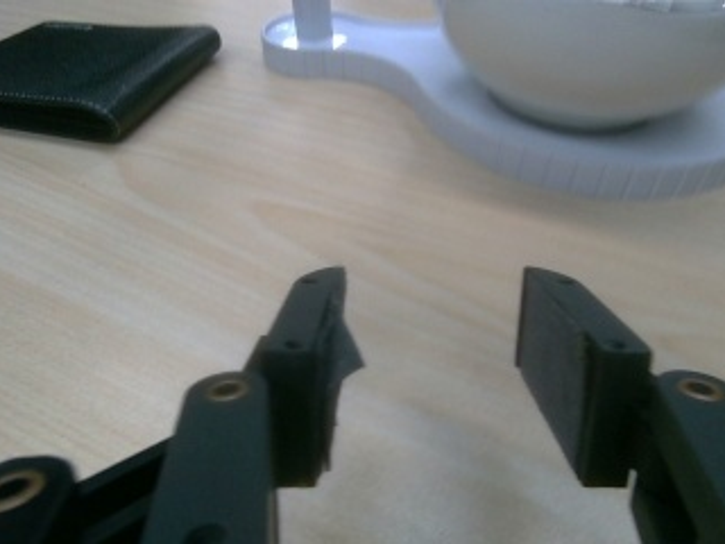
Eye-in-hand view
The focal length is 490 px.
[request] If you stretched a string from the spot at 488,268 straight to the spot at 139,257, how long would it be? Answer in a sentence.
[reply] Measured in 3D, the distance from the spot at 488,268 to the spot at 139,257 is 0.12 meters.
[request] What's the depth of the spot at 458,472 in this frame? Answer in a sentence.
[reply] Along the camera's viewing axis, the spot at 458,472 is 0.12 meters out.
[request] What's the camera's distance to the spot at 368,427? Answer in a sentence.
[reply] The spot at 368,427 has a depth from the camera of 0.12 meters.
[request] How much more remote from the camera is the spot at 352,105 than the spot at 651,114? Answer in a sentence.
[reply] The front-to-back separation from the spot at 651,114 back to the spot at 352,105 is 0.07 meters.
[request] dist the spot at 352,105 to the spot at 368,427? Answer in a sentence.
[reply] Taking depth into account, the spot at 352,105 and the spot at 368,427 are 0.17 meters apart.
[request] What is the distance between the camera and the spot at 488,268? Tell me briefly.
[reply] The depth at the spot at 488,268 is 0.16 meters.
